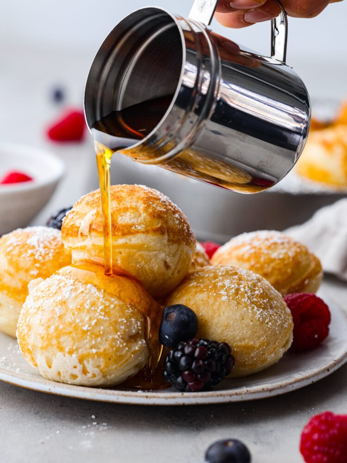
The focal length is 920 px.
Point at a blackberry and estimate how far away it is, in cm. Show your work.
Position in the image: (198, 365)
Endpoints: (163, 374), (233, 356)
Apparent span = sqrt((233 - 163)^2 + (374 - 356)^2) = 72 px
True span ≈ 2.4 cm
Depth = focal length * true span / apparent span = 920 * 2.4 / 72 = 30.7 cm
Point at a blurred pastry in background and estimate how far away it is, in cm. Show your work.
Position in the image: (274, 260)
Endpoints: (222, 246), (322, 276)
Apparent span = sqrt((322 - 222)^2 + (276 - 246)^2) = 104 px
True span ≈ 4.4 cm
Depth = focal length * true span / apparent span = 920 * 4.4 / 104 = 38.9 cm
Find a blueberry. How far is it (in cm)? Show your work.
Position in the image: (177, 325)
Endpoints: (164, 345), (188, 307)
Apparent span = sqrt((188 - 164)^2 + (345 - 307)^2) = 45 px
True span ≈ 1.5 cm
Depth = focal length * true span / apparent span = 920 * 1.5 / 45 = 30.7 cm
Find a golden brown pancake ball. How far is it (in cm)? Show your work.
Position in the image: (86, 326)
Endpoints: (17, 330), (160, 317)
Apparent span = sqrt((160 - 17)^2 + (330 - 317)^2) = 144 px
True span ≈ 4.8 cm
Depth = focal length * true span / apparent span = 920 * 4.8 / 144 = 30.7 cm
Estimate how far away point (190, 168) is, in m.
0.32
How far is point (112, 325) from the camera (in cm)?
31.0
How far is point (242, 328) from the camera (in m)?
0.32
